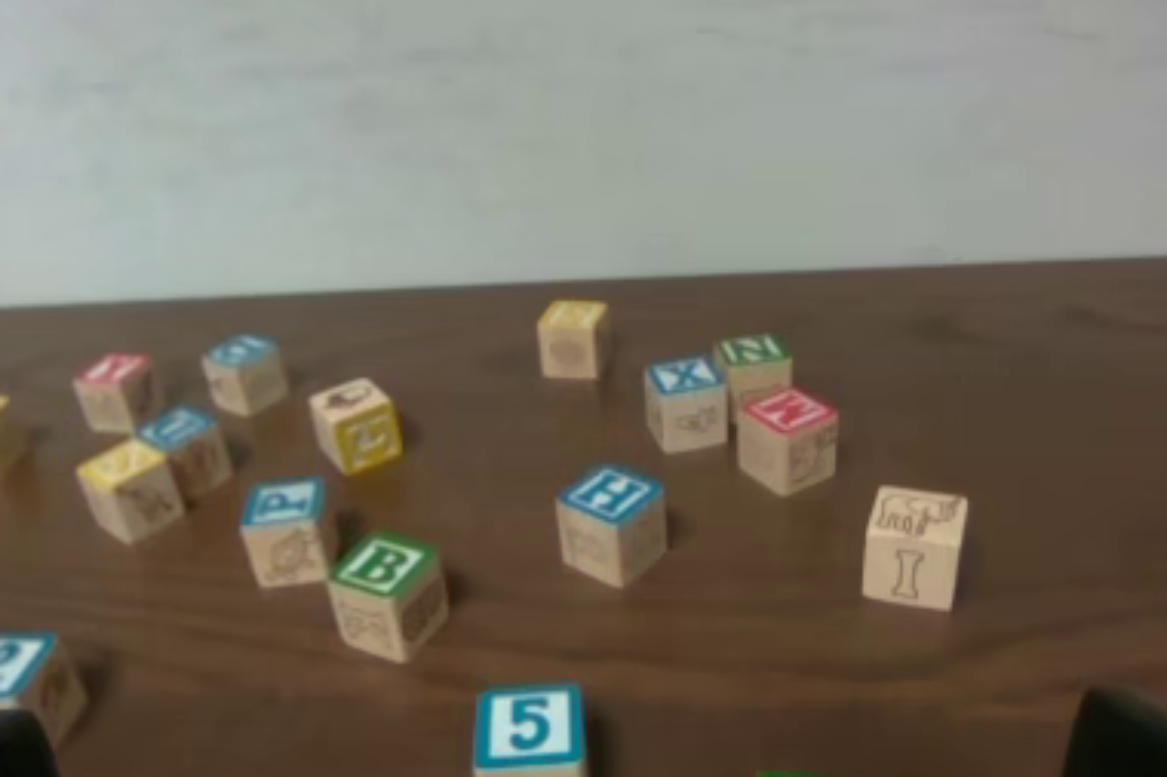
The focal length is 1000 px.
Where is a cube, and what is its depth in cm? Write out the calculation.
Position in the image: (913, 532)
Endpoints: (905, 602), (921, 492)
Size in pixels = sqrt((921 - 905)^2 + (602 - 492)^2) = 111 px
Real size ≈ 3.8 cm
Depth = focal length * real size / size in pixels = 1000 * 3.8 / 111 = 34.2 cm
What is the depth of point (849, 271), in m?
0.583
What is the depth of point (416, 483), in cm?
44.7
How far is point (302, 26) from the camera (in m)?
0.563
